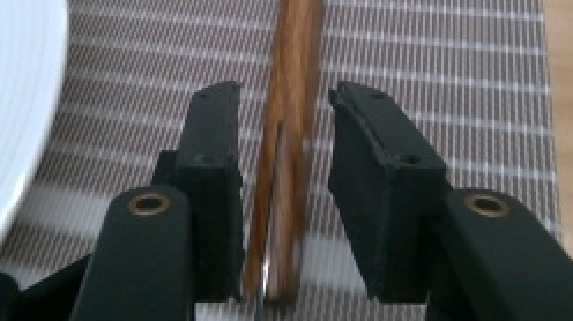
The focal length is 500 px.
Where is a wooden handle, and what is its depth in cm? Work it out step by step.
Position in the image: (294, 79)
Endpoints: (265, 127), (310, 133)
Size in the image = √((310 − 265)² + (133 − 127)²) = 45 px
Actual size ≈ 1.1 cm
Depth = focal length × actual size / size in the image = 500 × 1.1 / 45 = 12.2 cm
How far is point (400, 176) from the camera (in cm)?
7.3
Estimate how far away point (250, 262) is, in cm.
10.2
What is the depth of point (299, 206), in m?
0.104
